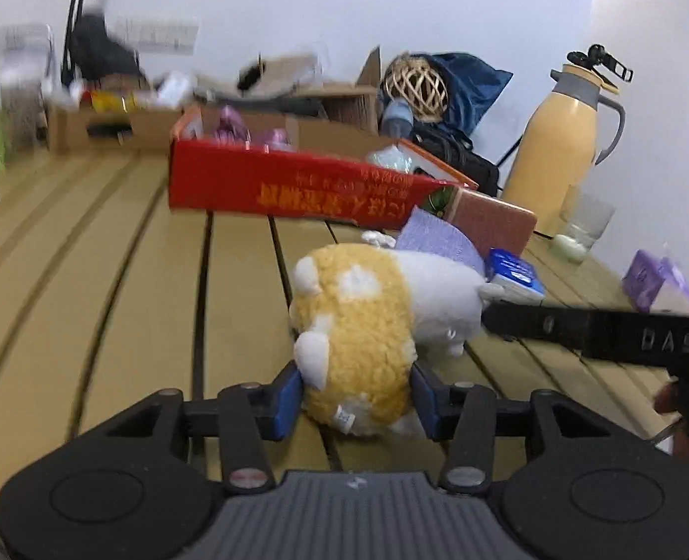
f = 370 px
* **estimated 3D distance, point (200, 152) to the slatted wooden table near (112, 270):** 130 mm
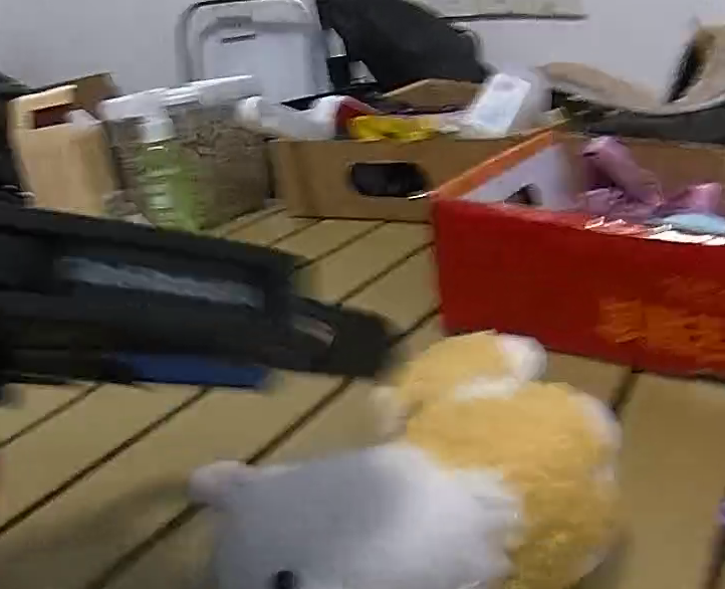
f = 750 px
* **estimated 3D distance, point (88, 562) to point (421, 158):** 414 mm
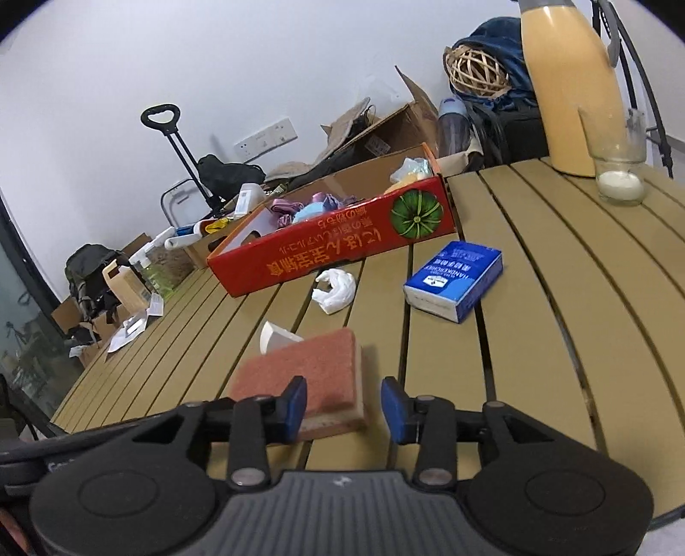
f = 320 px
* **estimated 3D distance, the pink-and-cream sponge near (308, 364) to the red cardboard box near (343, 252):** 206 mm
